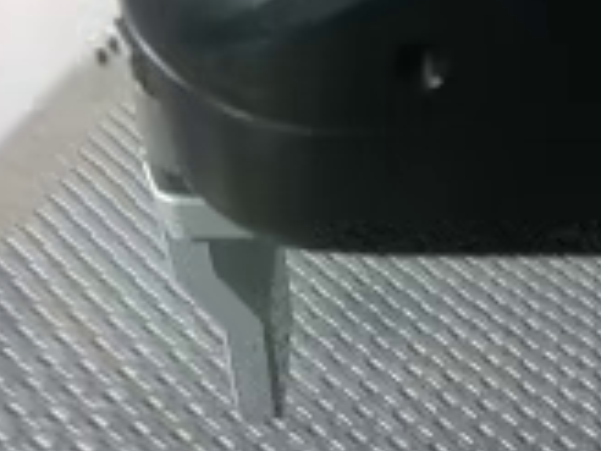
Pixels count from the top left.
Q: What depth does the camera see the spot at pixel (82,427) at?
[a] 1109 mm
[b] 525 mm
[c] 2340 mm
[d] 4939 mm
A: b
Q: Camera-wise, the spot at pixel (9,386) or the spot at pixel (12,218), which is closer?
[a] the spot at pixel (12,218)
[b] the spot at pixel (9,386)
A: b
Q: how far away is the spot at pixel (203,438) from the camera in this shot
[a] 520 mm
[b] 282 mm
A: a
Q: Does the spot at pixel (122,111) lie farther from the camera than the spot at pixel (295,419)?
[a] Yes
[b] No
A: a
Q: What's the distance from my viewpoint to the spot at pixel (448,368)?
[a] 1036 mm
[b] 575 mm
A: b
Q: For the log: distance between the spot at pixel (203,438) and the spot at pixel (12,218)?
[a] 237 mm
[b] 127 mm
A: a
